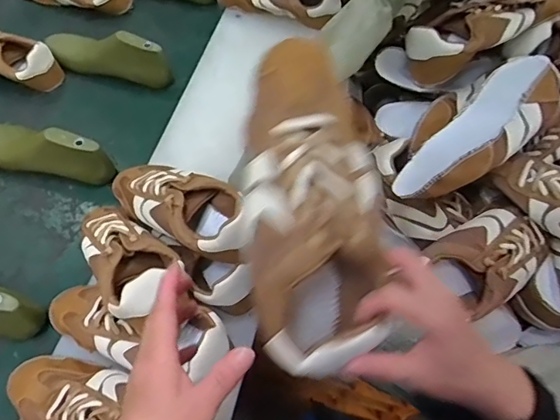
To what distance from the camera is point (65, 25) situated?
0.997 m

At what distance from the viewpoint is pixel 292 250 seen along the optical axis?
31.0cm

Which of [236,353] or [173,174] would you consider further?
[173,174]

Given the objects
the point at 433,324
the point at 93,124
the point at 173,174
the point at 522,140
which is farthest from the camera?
the point at 93,124

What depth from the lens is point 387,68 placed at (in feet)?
2.272

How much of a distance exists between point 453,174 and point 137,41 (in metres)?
0.595

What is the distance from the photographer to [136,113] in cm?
83.3

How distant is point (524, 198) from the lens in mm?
593

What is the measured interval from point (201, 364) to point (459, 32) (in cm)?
57.5

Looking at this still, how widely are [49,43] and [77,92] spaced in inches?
4.17

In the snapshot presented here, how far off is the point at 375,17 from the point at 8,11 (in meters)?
0.865

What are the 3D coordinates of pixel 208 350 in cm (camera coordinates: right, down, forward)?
(-8.3, 16.2, 53.5)

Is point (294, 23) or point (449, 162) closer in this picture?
point (449, 162)

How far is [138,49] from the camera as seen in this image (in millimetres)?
820

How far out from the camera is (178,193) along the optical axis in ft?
1.904

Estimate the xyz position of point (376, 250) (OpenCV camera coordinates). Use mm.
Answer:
(66, 28, 329)

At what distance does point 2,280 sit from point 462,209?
669mm

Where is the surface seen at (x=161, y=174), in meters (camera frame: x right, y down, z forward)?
(-0.165, -0.050, 0.636)

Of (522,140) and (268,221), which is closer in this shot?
(268,221)

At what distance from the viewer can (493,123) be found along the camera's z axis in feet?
1.958

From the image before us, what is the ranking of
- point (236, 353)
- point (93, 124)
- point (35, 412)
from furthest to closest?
point (93, 124)
point (35, 412)
point (236, 353)

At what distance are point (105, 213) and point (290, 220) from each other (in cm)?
41.6

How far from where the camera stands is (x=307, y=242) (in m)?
0.311
